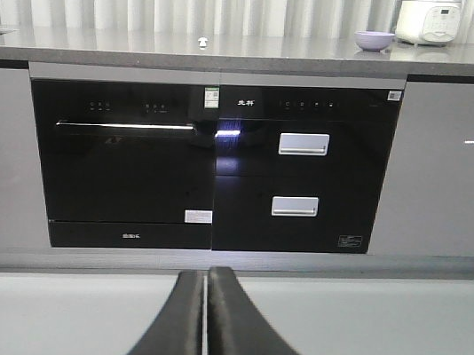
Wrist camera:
Using depth, how far is the white rice cooker from the small lavender bowl (meters)? A rough figure will do.
0.4 meters
The black oven length (meters)? A rough figure will do.
1.2 meters
